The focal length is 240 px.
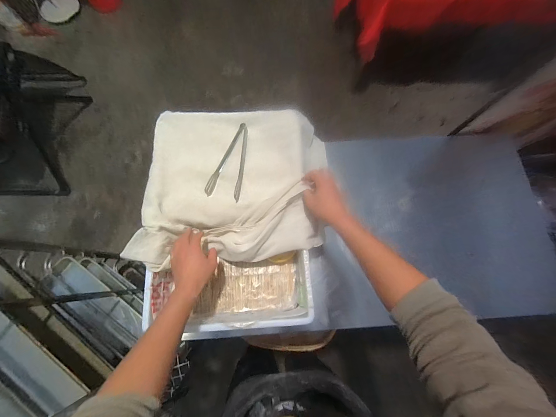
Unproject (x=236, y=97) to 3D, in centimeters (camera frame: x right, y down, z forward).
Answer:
(-33.3, -90.1, 194.4)

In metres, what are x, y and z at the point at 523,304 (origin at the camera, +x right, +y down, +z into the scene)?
(0.889, 0.348, 0.870)

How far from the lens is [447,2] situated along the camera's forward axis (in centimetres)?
122.8

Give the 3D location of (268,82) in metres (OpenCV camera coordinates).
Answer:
(-0.075, -0.990, 1.888)

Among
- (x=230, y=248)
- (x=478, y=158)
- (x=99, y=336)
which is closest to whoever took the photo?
(x=230, y=248)

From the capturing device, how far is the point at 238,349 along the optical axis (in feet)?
4.716

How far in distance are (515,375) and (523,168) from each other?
0.845 m

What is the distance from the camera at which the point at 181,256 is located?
56.4 centimetres

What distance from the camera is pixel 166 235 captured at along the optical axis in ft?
2.095

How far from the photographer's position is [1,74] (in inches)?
49.12

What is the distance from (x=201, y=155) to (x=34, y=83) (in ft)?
5.414

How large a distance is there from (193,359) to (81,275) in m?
0.893

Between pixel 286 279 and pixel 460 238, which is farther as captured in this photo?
pixel 460 238

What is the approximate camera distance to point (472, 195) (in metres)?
1.068

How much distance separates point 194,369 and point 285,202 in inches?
54.69

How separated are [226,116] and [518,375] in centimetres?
76.5

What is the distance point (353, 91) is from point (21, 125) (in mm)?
2145

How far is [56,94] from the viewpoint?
65.22 inches

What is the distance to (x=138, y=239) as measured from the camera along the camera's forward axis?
59.8 centimetres

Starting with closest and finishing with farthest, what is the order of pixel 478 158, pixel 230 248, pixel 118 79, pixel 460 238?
1. pixel 230 248
2. pixel 478 158
3. pixel 460 238
4. pixel 118 79

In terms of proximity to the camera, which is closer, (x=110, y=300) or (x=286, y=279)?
(x=286, y=279)

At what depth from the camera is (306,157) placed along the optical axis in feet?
2.696

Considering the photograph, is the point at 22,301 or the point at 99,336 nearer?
the point at 22,301
